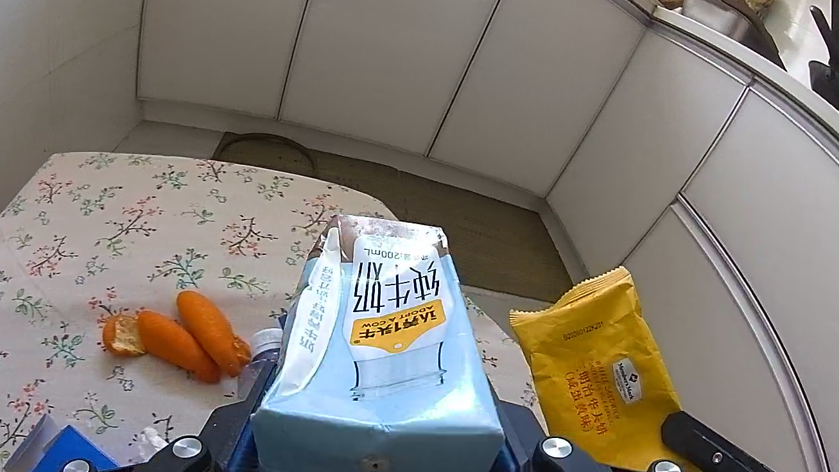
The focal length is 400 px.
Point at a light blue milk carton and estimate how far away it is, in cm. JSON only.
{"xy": [376, 415], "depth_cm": 7.3}
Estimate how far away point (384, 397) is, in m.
0.08
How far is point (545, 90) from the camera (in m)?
0.87
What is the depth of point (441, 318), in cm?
10.4
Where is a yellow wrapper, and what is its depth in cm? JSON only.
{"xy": [605, 389], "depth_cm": 17.2}
